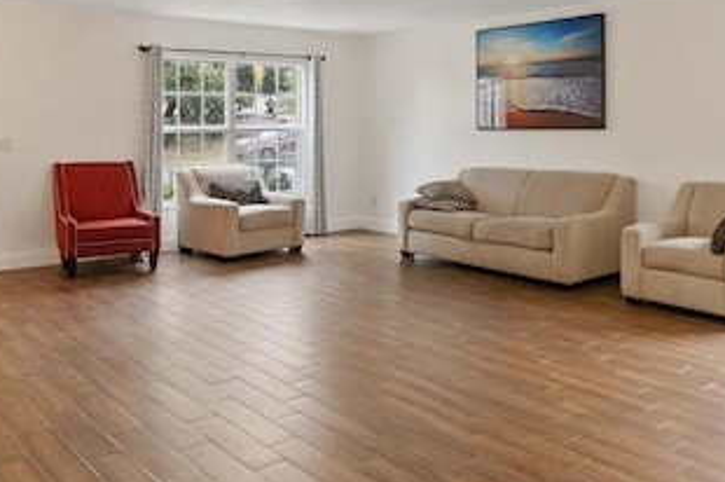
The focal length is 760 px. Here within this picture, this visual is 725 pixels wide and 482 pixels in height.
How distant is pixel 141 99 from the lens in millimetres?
7570

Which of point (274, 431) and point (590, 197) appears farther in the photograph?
point (590, 197)

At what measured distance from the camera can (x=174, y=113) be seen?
7919 mm

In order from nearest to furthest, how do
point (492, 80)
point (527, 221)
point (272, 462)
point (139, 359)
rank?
point (272, 462), point (139, 359), point (527, 221), point (492, 80)

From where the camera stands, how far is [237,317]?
5.28 meters

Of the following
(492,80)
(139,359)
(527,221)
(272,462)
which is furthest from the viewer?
(492,80)

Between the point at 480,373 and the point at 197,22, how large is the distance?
5299 mm

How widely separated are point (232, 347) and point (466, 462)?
1.96 meters

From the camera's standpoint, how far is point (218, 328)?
5005mm

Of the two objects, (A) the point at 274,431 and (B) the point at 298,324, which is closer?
(A) the point at 274,431

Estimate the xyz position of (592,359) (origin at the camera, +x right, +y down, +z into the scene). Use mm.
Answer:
(1285, 643, 4230)

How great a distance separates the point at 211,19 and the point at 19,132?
213cm

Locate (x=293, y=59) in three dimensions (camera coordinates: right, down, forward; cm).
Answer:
(-77, -208, 850)

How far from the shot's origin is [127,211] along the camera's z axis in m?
7.29

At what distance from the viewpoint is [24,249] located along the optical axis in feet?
23.4

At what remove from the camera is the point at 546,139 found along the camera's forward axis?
23.3ft

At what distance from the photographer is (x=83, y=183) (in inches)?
282

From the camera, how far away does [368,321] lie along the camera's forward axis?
200 inches

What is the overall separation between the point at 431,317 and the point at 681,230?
216cm

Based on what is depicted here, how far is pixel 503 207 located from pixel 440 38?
7.02ft

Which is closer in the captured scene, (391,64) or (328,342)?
(328,342)

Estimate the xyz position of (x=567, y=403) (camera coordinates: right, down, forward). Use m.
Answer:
(0.96, 0.74, 3.59)

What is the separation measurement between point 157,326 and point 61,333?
0.56 metres
